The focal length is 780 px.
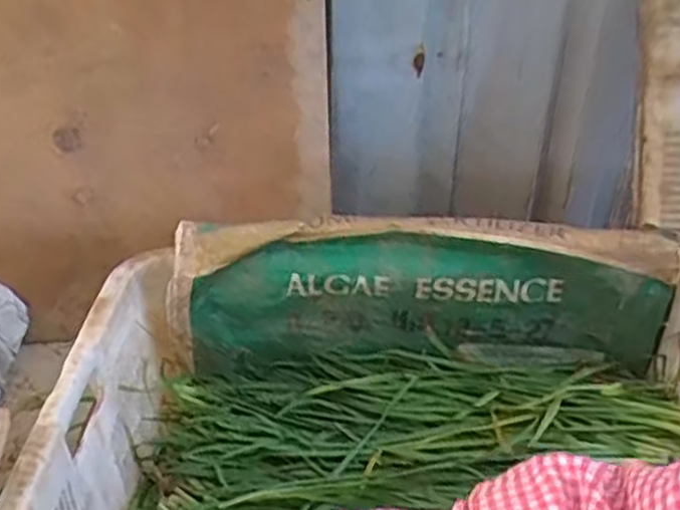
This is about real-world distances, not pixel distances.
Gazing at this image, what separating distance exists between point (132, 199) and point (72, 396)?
1.919 feet

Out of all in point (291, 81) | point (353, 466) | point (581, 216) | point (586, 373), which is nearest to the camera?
point (353, 466)

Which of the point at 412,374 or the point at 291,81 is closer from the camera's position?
the point at 412,374

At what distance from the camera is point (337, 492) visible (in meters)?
0.767

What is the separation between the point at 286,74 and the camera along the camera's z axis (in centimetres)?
116.7

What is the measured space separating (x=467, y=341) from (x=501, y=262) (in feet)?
0.410

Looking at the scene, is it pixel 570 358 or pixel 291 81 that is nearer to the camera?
pixel 570 358

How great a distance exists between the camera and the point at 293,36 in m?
1.138

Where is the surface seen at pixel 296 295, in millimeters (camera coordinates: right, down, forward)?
(-50, 47, 892)

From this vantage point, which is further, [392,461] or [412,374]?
[412,374]

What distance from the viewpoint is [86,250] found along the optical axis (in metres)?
1.258

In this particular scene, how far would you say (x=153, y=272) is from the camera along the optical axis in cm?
86.5

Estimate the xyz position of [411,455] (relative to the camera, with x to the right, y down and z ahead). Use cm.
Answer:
(7.3, 20.6, 80.7)

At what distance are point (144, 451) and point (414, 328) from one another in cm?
33.8

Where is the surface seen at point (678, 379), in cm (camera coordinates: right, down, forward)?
(37.9, 14.0, 89.4)

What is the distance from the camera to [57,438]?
2.117ft

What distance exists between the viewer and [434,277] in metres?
0.874

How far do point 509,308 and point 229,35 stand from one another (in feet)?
1.904

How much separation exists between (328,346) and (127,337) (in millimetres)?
240

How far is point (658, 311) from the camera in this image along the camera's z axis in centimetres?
87.1

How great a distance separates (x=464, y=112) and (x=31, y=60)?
71.0 cm

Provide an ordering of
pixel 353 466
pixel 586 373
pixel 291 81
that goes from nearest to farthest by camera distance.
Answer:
1. pixel 353 466
2. pixel 586 373
3. pixel 291 81

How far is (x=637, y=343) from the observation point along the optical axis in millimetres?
894
